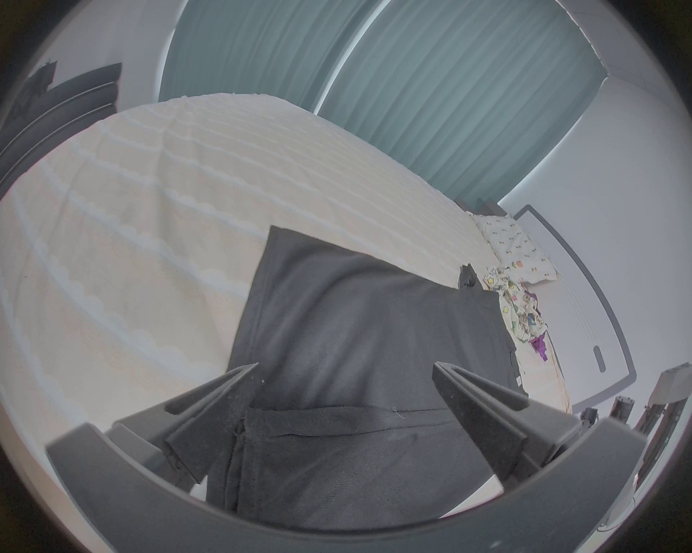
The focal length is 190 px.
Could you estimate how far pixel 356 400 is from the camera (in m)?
0.139

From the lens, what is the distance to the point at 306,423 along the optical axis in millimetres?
112

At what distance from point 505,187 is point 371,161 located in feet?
5.412

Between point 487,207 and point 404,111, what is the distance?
1.115 metres

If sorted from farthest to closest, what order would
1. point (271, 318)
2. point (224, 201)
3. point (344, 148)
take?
point (344, 148) → point (224, 201) → point (271, 318)

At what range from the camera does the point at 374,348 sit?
181 millimetres

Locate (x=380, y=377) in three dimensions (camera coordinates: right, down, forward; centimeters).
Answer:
(3.3, 9.6, 16.4)

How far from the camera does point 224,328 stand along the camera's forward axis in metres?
0.129

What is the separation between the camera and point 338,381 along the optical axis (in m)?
0.143

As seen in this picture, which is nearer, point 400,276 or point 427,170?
point 400,276

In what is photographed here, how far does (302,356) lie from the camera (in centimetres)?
14.2

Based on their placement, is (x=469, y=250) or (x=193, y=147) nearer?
(x=193, y=147)

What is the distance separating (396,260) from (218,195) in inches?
11.10

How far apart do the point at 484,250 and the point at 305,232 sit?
38.72 inches

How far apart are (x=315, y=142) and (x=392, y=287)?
1.706 feet

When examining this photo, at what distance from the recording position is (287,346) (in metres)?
0.141

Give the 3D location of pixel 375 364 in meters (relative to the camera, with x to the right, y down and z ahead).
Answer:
(0.029, 0.085, 0.171)

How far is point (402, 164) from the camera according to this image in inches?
53.16

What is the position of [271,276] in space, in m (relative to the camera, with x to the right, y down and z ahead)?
(-0.070, 0.000, 0.171)

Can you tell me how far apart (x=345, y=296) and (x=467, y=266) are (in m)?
0.427

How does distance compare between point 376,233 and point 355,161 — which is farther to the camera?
point 355,161

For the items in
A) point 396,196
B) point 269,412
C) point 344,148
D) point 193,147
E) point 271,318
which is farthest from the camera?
point 344,148

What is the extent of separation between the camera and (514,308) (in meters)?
0.468
